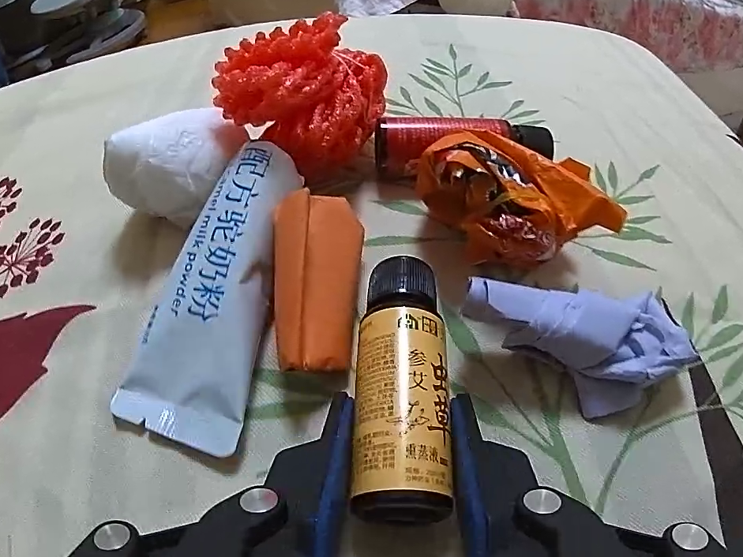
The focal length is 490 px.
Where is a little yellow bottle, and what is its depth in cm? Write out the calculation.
Position in the image: (403, 389)
Endpoints: (354, 390), (448, 390)
Span in pixels = 448 − 354 = 94 px
Actual span ≈ 2.2 cm
Distance = focal length × actual span ÷ span in pixels = 490 × 2.2 ÷ 94 = 11.5 cm
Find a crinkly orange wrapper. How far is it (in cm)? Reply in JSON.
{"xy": [505, 207], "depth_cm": 13.7}
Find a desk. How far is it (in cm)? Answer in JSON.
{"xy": [8, 491], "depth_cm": 10.0}
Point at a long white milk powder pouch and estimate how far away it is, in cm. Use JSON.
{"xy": [213, 302], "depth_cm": 12.6}
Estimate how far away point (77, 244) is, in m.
0.162
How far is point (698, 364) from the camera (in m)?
0.142
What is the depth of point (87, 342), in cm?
13.5
